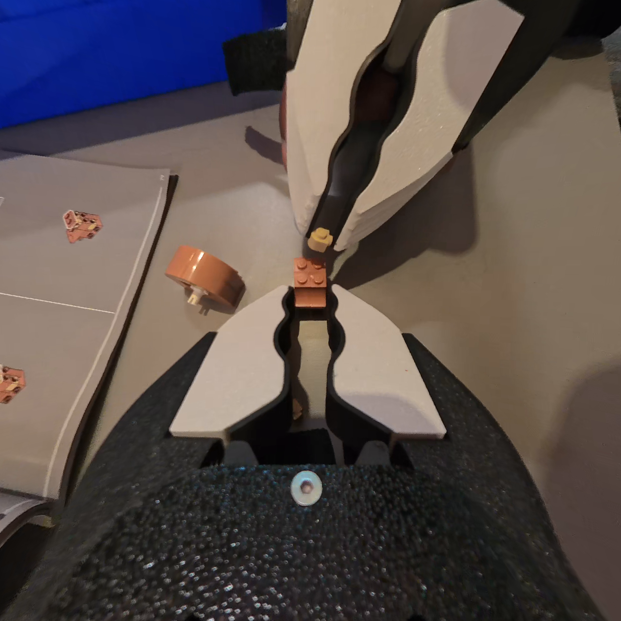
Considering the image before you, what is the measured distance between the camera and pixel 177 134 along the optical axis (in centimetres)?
17.9

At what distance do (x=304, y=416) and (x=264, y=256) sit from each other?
0.093m

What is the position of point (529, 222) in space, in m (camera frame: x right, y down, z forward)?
(0.134, -0.054, 0.160)

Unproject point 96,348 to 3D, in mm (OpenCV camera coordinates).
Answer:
(-115, 20, 139)

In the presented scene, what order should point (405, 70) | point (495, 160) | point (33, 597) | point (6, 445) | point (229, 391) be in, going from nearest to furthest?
1. point (33, 597)
2. point (229, 391)
3. point (405, 70)
4. point (6, 445)
5. point (495, 160)

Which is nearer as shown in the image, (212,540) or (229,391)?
(212,540)

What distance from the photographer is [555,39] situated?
84 millimetres

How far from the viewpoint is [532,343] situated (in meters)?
0.142

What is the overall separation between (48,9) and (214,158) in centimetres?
9.6

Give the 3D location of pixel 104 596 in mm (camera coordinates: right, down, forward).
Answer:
(-30, 41, 37)

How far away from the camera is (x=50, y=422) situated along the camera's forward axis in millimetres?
128

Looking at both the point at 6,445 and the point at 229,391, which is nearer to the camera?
the point at 229,391

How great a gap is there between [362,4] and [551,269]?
0.160 metres

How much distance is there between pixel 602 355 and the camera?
14.0 cm

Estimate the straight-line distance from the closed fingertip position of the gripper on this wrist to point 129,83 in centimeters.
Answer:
18.7

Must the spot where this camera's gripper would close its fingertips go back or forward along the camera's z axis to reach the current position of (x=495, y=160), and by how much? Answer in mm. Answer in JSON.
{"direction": "forward", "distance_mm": 28}

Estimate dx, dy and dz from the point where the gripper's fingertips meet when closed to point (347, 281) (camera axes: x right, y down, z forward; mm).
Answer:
(22, -6, 9)

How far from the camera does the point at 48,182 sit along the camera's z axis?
0.168 meters

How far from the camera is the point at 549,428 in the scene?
13.2 cm

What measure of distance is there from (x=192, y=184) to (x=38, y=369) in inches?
5.29

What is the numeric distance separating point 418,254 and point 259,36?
134 millimetres

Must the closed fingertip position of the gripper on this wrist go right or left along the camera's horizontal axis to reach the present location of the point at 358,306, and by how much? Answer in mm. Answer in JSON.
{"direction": "right", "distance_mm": 21}

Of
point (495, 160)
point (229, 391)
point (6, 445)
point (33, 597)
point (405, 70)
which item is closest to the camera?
point (33, 597)

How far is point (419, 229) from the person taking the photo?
16.0cm

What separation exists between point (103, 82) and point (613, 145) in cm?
33.7

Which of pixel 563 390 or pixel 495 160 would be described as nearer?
pixel 563 390

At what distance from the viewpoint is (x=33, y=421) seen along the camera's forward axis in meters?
0.128
